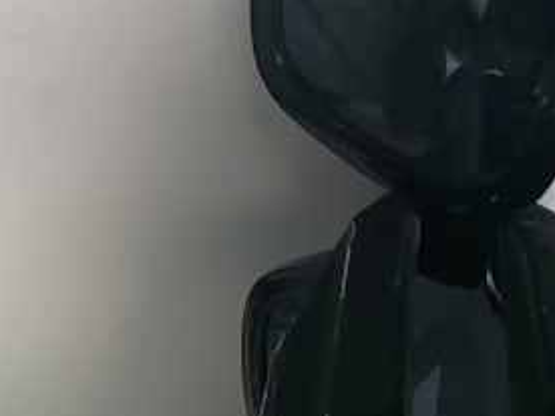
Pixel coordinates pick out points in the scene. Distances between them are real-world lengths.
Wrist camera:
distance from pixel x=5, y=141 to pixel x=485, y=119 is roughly 10 cm
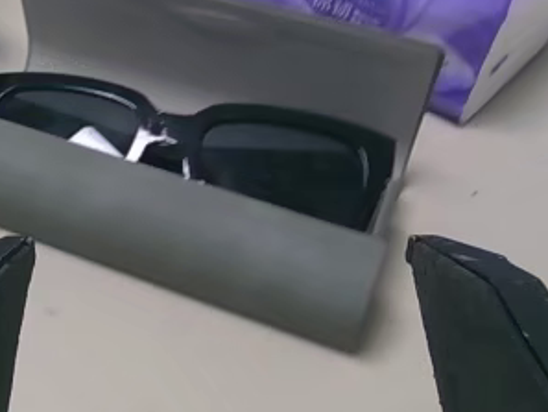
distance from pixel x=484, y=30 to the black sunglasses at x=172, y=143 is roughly 12 cm
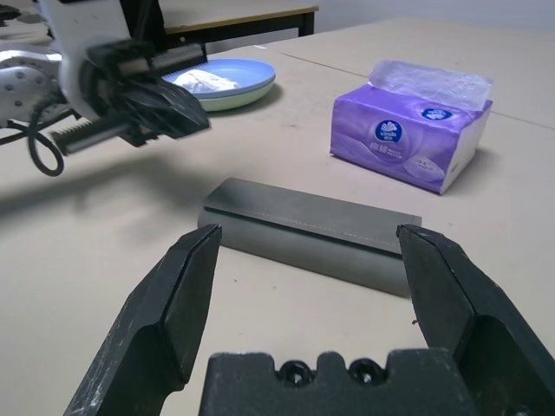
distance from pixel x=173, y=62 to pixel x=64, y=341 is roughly 19 cm
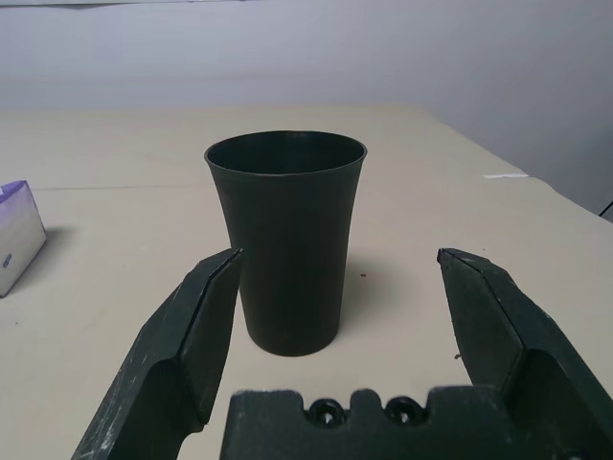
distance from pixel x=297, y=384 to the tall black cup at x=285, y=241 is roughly 8 cm
